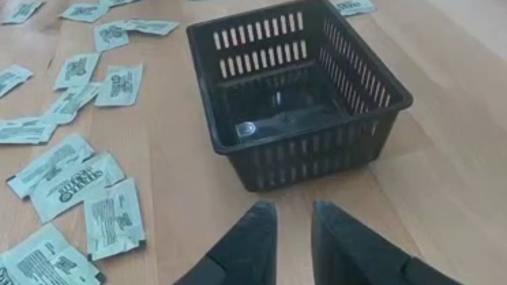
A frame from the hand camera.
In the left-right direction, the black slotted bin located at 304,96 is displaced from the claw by 3 centimeters right.
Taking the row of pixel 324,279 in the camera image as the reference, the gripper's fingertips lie above it.
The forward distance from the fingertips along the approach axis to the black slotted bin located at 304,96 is 24 centimeters.
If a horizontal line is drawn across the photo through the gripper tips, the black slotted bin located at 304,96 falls above it.
